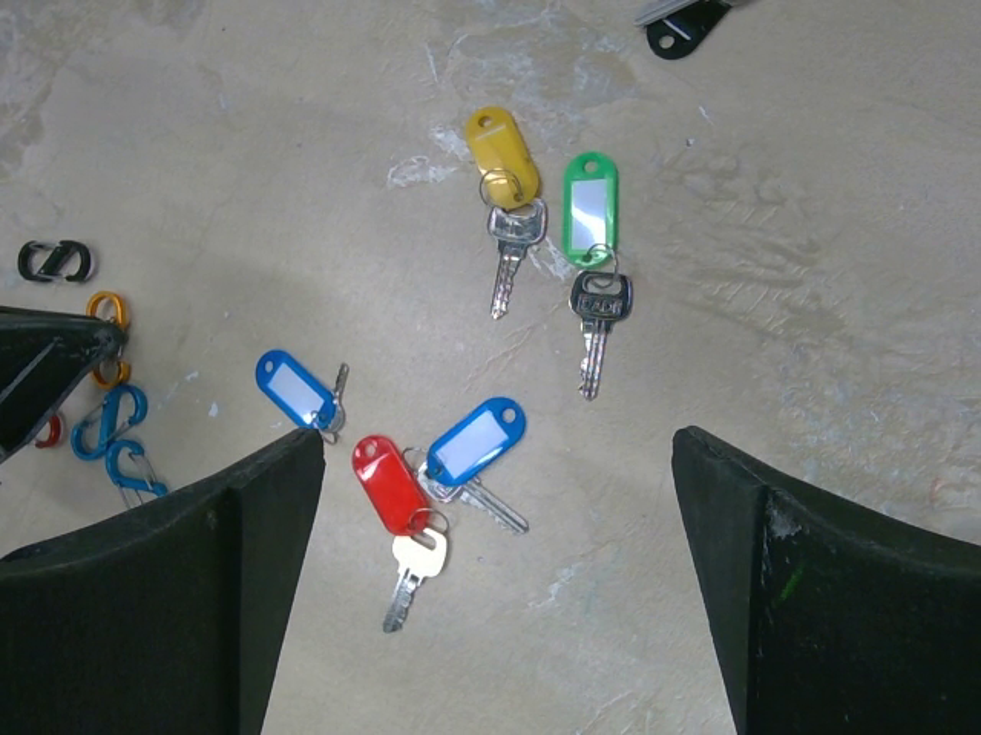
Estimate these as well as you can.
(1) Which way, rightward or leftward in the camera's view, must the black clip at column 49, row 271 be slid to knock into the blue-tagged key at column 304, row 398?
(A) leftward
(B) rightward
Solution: B
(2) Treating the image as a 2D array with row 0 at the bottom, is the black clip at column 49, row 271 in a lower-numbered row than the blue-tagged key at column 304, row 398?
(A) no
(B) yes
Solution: A
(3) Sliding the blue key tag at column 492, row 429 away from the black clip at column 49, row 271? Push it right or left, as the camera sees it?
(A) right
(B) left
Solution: A
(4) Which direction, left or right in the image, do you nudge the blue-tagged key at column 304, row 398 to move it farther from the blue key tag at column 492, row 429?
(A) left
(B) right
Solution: A
